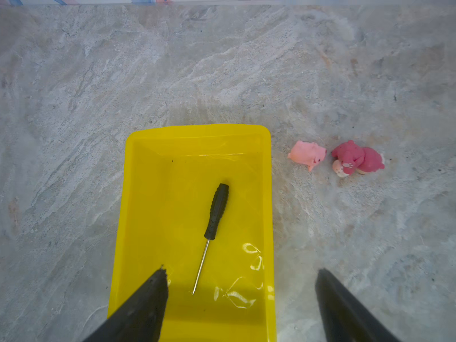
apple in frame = No
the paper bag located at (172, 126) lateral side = No paper bag in view
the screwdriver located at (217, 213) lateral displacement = Left: 3.3 centimeters
